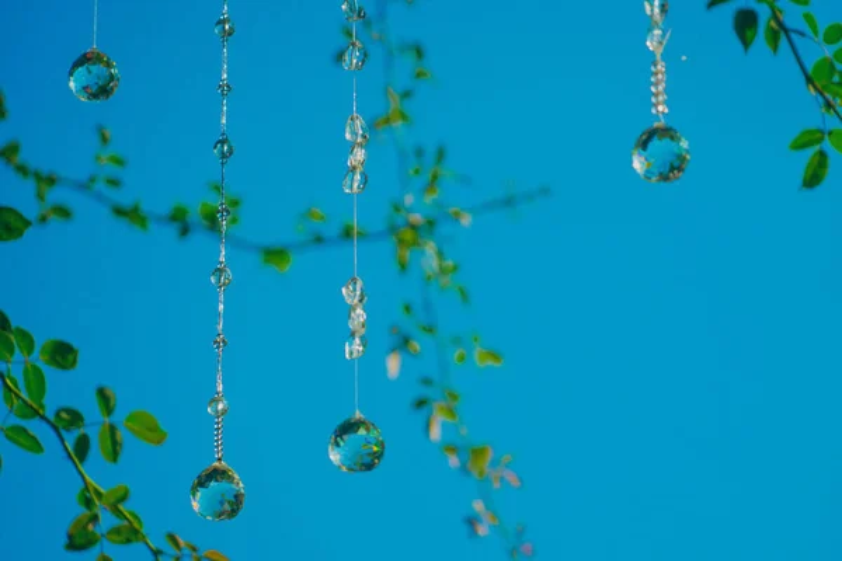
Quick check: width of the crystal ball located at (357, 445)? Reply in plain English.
Maybe 30 mm.
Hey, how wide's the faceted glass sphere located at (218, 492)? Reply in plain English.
I'd estimate 30 mm.
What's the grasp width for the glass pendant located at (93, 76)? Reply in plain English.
It measures about 29 mm.
